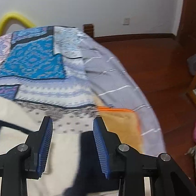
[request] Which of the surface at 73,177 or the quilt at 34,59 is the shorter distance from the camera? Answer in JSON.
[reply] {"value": "surface at 73,177"}
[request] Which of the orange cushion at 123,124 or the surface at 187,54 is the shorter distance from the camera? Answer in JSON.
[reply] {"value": "orange cushion at 123,124"}
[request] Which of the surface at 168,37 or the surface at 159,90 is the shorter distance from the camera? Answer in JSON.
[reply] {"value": "surface at 159,90"}
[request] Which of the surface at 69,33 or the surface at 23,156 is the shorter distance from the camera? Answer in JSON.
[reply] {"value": "surface at 23,156"}
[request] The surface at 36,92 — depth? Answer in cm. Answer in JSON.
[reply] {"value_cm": 37.9}
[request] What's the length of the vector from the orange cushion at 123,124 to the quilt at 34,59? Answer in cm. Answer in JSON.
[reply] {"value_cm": 41.3}
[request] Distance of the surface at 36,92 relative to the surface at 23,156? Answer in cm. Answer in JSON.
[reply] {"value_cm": 34.4}
